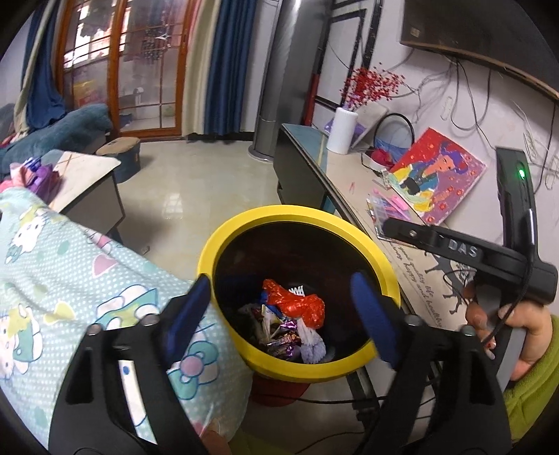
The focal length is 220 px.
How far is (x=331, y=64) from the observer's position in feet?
4.11

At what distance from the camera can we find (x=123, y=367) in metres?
0.09

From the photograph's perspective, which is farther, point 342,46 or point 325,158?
point 342,46

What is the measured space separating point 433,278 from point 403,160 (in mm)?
477

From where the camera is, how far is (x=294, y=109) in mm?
1517

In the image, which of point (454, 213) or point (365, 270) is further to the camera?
point (454, 213)

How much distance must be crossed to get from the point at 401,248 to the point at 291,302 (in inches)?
11.46

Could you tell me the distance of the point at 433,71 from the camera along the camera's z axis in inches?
20.19

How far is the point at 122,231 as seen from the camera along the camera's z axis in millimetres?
858

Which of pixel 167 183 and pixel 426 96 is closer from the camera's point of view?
pixel 426 96

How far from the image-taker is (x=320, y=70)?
4.614 feet

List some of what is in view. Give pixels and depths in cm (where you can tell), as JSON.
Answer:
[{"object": "red crinkled wrapper", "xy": [297, 302], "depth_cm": 38.7}, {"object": "patterned blanket", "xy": [70, 273]}]

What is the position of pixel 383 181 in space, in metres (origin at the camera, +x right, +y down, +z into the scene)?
(0.387, -0.155, 0.721)

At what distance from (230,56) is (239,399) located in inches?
74.07

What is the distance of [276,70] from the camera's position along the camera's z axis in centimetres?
126.9

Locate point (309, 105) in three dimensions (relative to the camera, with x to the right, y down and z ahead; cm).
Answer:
(24.5, -94.8, 155.3)

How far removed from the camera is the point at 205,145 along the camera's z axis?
1741 mm

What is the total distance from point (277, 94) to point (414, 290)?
150.1 cm
